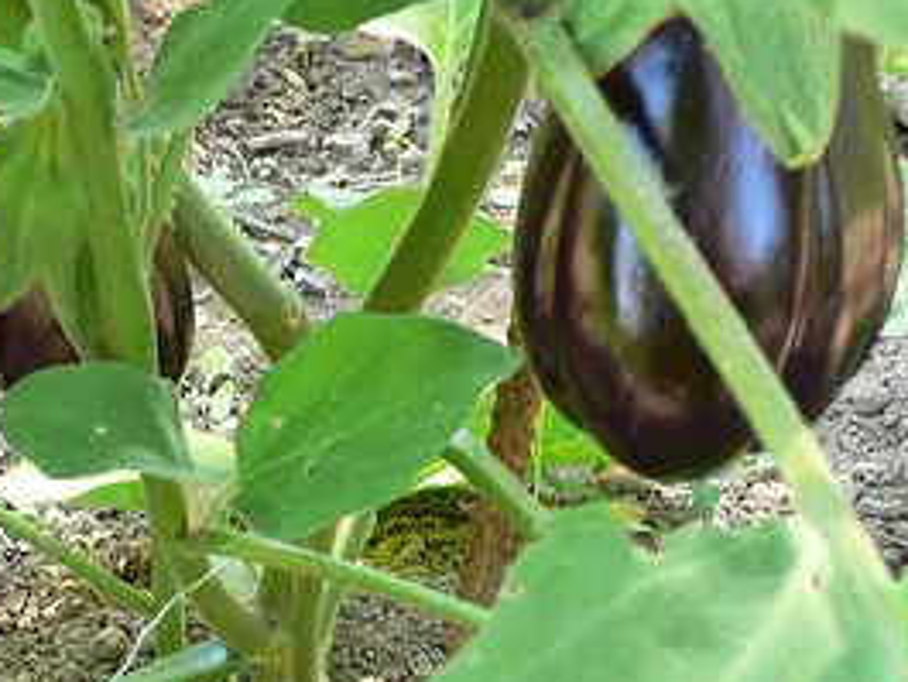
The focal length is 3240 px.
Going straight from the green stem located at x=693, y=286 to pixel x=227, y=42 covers 12.0 cm.
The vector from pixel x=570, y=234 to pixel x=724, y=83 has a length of 5.1 cm.
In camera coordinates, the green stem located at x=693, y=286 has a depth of 57.7 cm.
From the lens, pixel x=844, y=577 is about 56.0 cm away.
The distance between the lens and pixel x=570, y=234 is 68.7 cm.
